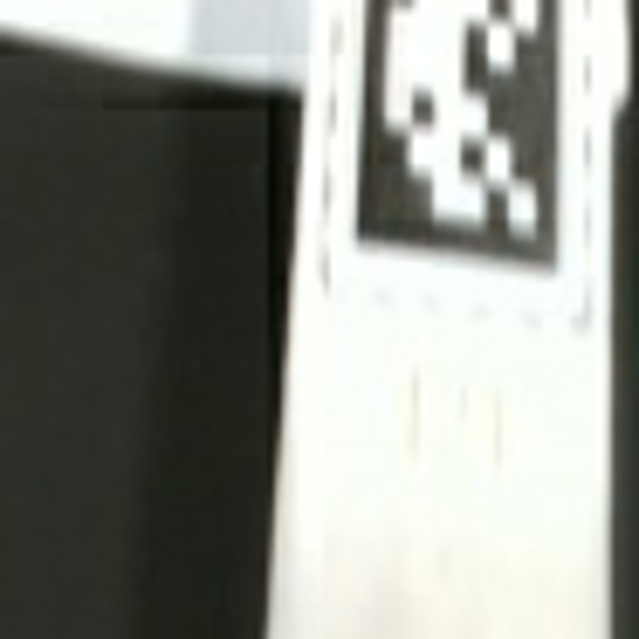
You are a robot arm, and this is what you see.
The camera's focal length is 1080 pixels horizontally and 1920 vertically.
Q1. How far back from the lens is point (257, 443)? Report lengths in mm.
A1. 132 mm

Q2. Find the distance between point (374, 326) and the camera. Report lengths in mm.
A2. 101 mm

Q3. Of the two, point (505, 395) and point (237, 580), which one is farther back?
A3. Point (237, 580)

Q4. Identify whichever of point (559, 30) and point (120, 553) lies farther from the camera.
A4. Point (120, 553)

Q5. Let me know the depth of point (106, 621). Report lengths in mm.
A5. 127 mm

Q6. From point (120, 553), how far is point (374, 326)? Report lengths in mm.
A6. 42 mm

Q7. what is distance between point (237, 580) and point (559, 30)
Report lengths in mm.
A7. 51 mm

